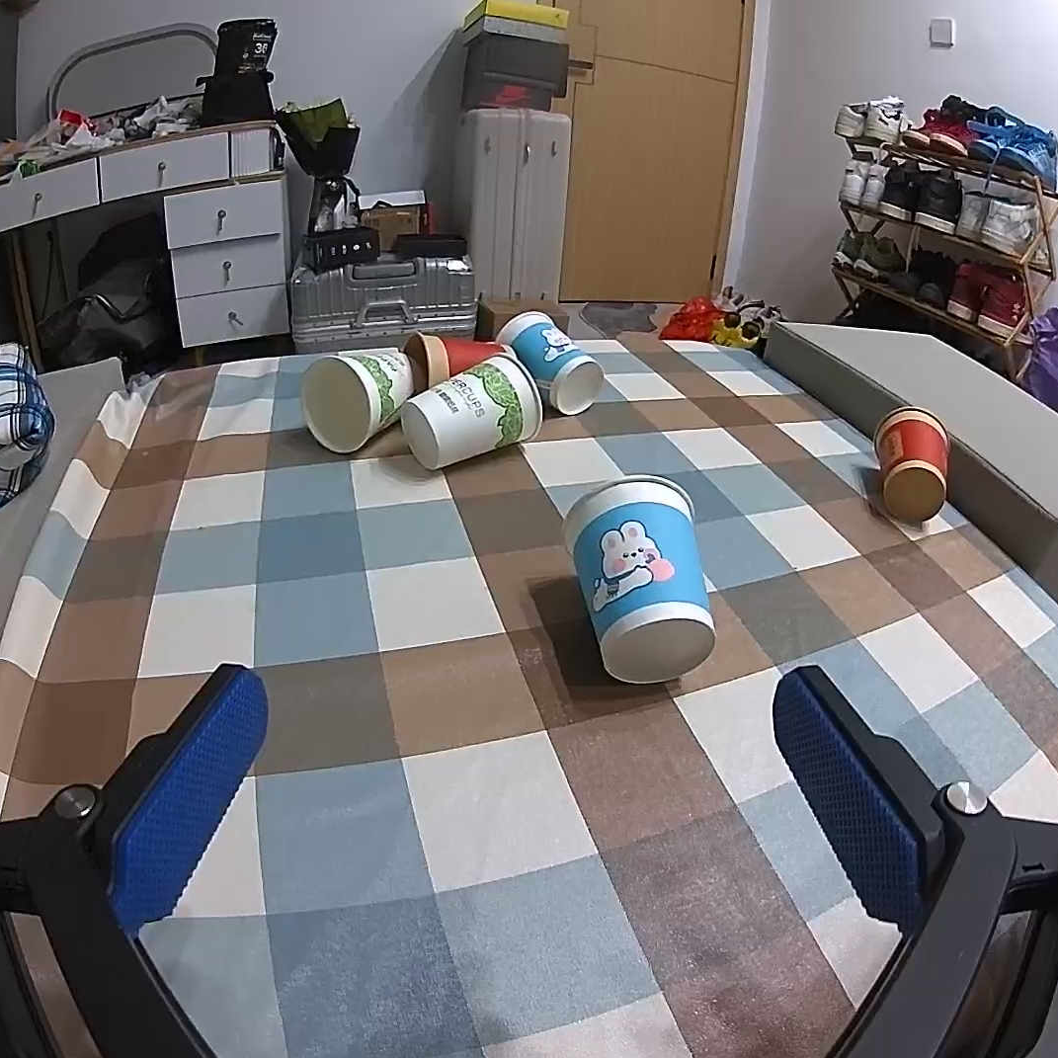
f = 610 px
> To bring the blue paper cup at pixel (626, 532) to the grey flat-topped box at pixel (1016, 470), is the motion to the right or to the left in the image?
right
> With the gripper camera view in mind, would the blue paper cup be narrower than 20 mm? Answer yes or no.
no
